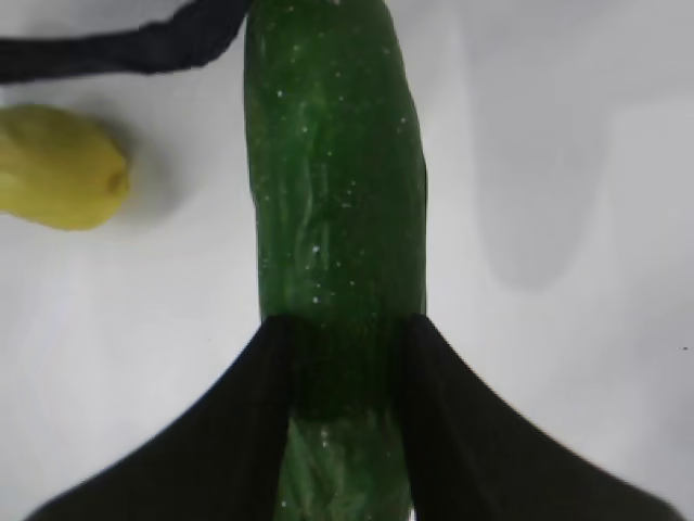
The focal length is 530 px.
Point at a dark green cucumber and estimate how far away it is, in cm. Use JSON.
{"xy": [331, 163], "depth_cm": 11.0}
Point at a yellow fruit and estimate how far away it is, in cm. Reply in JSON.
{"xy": [54, 167], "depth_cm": 22.1}
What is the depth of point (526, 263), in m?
0.238
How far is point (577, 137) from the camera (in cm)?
22.4
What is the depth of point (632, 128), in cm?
22.0
